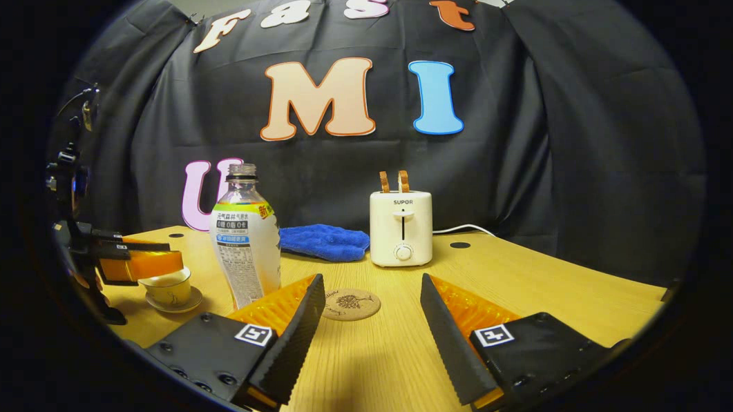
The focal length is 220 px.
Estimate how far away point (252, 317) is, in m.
0.081
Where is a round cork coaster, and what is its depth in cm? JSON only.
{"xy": [351, 303], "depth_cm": 31.6}
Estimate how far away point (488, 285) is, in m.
0.355
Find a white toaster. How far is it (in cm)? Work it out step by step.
Location: (400, 208)
Edge pixels: (369, 229), (432, 229)
Apparent size = 432 - 369 = 63 px
Actual size ≈ 14.6 cm
Distance = focal length · actual size / apparent size = 220 · 14.6 / 63 = 51.0 cm
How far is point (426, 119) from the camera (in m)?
0.798
